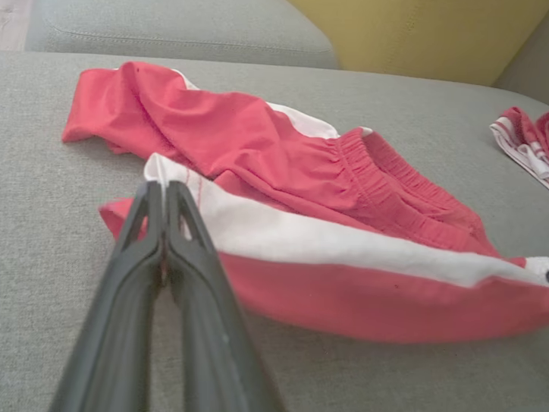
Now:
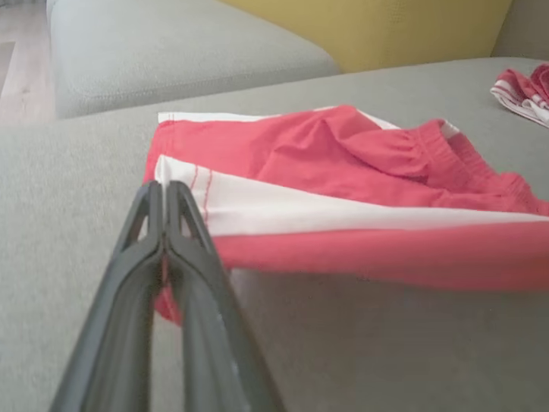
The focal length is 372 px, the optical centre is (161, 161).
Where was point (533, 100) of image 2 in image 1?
[531, 147]
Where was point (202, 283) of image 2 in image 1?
on the gripper
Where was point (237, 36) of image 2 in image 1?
[241, 2]
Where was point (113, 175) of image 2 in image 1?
[50, 131]
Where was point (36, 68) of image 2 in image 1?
out of view
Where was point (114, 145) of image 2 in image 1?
[64, 95]
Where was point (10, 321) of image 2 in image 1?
out of view
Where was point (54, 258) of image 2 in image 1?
out of view
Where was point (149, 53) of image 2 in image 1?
out of view
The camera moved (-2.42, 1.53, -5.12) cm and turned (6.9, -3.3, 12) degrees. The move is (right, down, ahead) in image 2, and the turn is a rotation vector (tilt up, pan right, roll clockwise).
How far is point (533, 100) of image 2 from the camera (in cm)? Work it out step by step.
In image 1: (531, 147)
Lens distortion: too large to triangulate
Estimated depth ≈ 38.9 cm
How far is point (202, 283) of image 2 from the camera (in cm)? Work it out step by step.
In image 1: it moves with the camera, so can't triangulate
Estimated depth ≈ 7.1 cm
